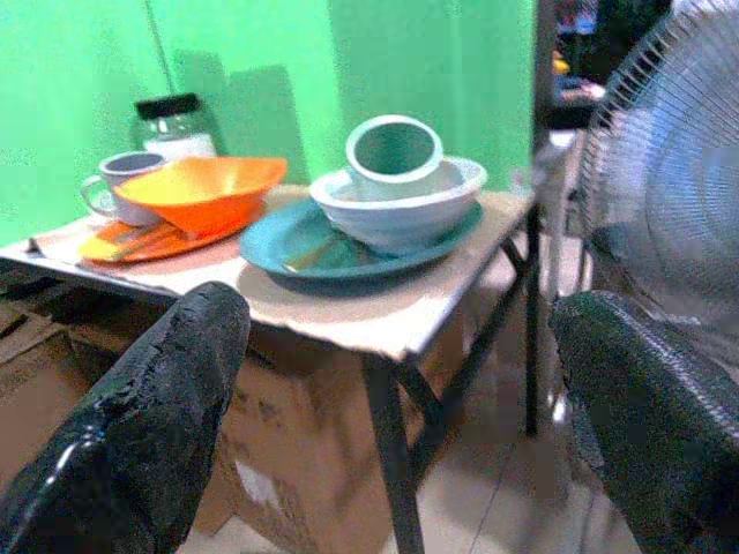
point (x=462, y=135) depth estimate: 0.54 m.
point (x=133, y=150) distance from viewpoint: 0.74 m.
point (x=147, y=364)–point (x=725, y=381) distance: 0.08 m.
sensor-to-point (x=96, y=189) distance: 0.71 m.
